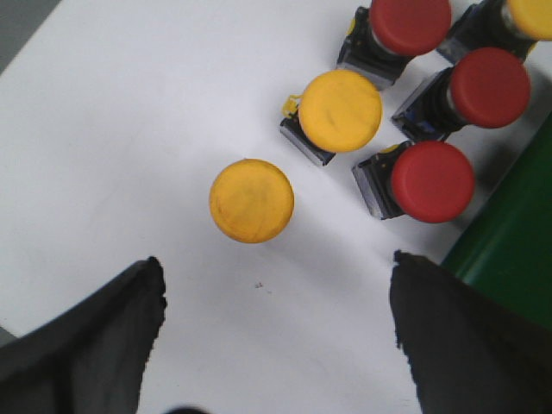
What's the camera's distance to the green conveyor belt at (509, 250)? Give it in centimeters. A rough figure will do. 21
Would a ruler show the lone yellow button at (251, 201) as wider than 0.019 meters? yes
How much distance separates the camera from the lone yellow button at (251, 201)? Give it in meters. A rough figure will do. 0.19
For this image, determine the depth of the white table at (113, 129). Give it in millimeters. 257
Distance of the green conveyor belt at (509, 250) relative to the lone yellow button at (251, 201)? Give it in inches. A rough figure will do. 5
